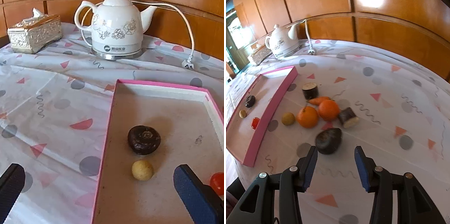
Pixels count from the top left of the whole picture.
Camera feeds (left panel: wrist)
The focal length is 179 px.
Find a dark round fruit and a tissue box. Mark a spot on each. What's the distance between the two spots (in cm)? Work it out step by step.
Dark round fruit: at (144, 139), depth: about 22.7 cm
Tissue box: at (35, 33), depth: about 51.2 cm
Difference in the image plane: about 39.2 cm
Depth difference = 51.2 - 22.7 = 28.5 cm
Total distance = sqrt(difference in the image plane^2 + depth difference^2) = sqrt(39.2^2 + 28.5^2) = 48.5 cm
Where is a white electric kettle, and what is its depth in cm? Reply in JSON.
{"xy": [118, 27], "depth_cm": 41.8}
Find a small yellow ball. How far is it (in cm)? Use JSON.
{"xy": [142, 171], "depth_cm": 19.3}
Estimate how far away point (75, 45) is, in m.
0.56
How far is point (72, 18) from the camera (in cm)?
66.6
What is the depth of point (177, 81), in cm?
36.6
